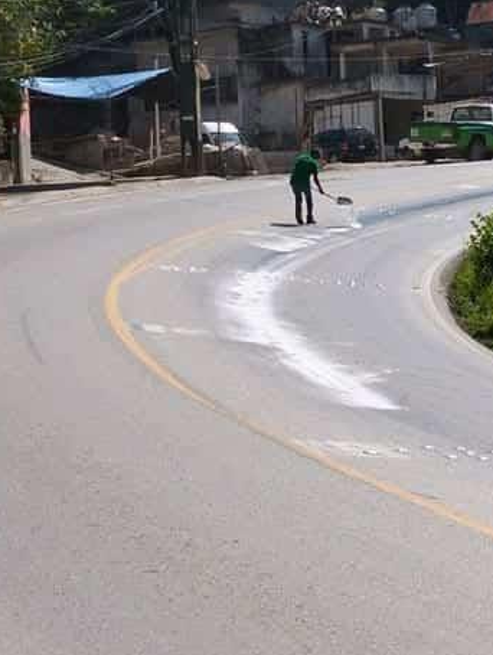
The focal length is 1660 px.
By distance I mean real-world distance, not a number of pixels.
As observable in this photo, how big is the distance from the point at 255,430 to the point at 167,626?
552 centimetres

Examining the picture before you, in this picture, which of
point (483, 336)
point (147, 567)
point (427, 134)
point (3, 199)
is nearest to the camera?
point (147, 567)

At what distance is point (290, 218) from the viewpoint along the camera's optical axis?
115 ft

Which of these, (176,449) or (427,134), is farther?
(427,134)

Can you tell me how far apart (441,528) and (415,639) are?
2.29 meters

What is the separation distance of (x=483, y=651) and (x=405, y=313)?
15.7 meters

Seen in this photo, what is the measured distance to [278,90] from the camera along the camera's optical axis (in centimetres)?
7086

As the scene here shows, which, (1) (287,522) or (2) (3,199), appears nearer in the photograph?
(1) (287,522)

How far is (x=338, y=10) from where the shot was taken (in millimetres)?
73241

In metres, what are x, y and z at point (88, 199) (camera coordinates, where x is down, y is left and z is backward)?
(-3.27, 4.04, -42.54)

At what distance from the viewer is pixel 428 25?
253ft

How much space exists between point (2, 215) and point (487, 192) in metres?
12.2

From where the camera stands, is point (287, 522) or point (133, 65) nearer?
point (287, 522)

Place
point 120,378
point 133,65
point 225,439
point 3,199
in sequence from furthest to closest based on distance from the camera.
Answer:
point 133,65, point 3,199, point 120,378, point 225,439

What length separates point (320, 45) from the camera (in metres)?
72.0

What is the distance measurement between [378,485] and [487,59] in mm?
63672

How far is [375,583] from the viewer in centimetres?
794

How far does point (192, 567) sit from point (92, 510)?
4.90 ft

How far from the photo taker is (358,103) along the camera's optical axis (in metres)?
64.9

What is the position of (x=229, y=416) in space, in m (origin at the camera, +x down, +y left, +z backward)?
(0.70, 0.13, -13.25)

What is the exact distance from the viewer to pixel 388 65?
72.2m

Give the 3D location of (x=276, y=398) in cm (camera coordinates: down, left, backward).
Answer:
(62, -26, -1449)

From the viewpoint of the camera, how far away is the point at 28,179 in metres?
55.1
